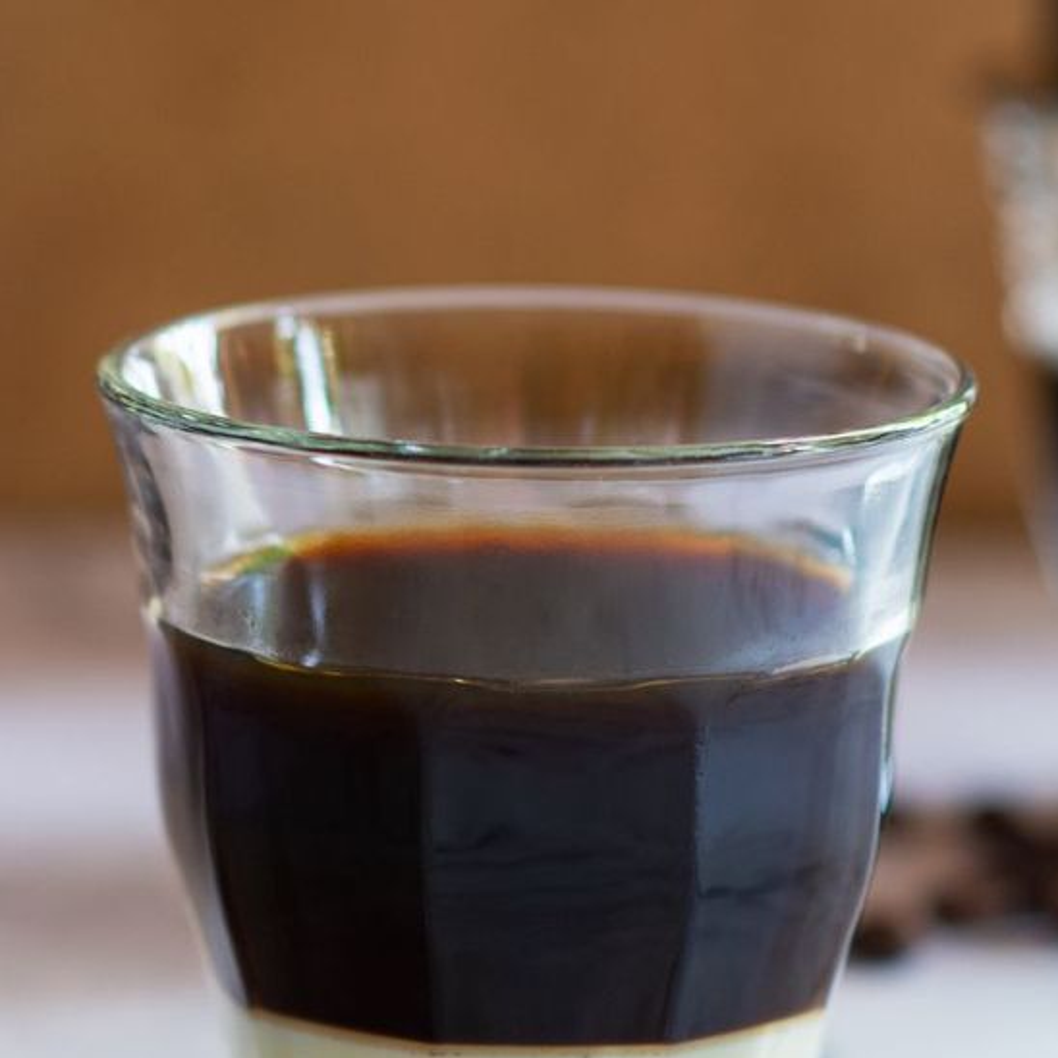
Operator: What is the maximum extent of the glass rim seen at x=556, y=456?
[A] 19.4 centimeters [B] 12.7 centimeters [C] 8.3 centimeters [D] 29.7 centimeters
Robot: C
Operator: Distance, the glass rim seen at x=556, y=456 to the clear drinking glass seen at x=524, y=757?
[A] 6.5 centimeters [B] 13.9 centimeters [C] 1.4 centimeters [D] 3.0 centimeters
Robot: D
